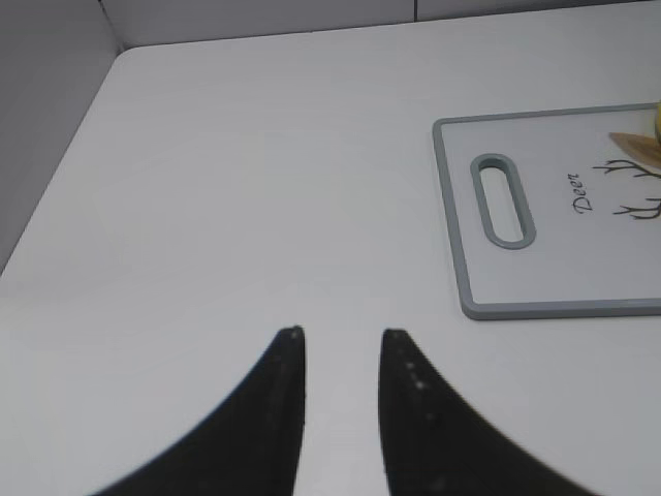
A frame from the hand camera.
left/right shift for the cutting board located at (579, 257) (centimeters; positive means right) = 18.6
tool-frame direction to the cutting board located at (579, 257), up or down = down
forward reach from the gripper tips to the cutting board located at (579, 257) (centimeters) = 26.2
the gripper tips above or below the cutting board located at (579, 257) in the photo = below
